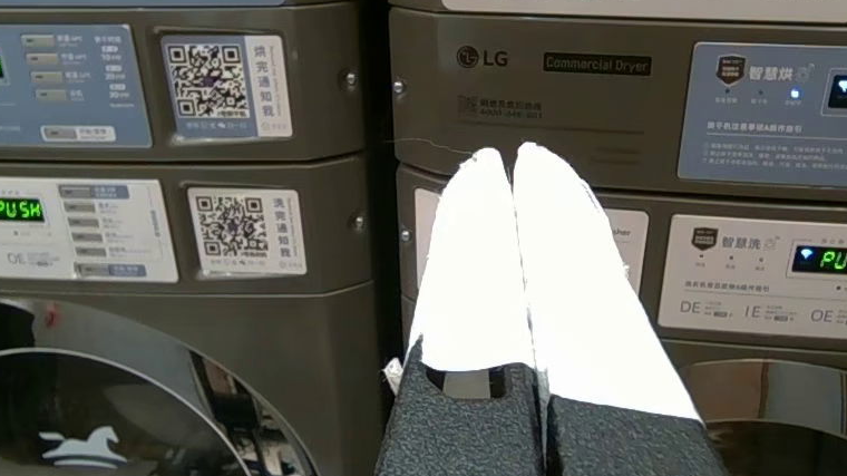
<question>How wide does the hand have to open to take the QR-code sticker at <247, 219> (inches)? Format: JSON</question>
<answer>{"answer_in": 3.8}</answer>
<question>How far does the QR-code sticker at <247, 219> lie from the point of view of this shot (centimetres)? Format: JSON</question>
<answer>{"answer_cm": 65.3}</answer>
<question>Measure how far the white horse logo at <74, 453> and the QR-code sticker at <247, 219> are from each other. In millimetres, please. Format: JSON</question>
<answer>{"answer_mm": 388}</answer>
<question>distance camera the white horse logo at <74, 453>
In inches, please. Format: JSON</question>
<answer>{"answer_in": 31.7}</answer>
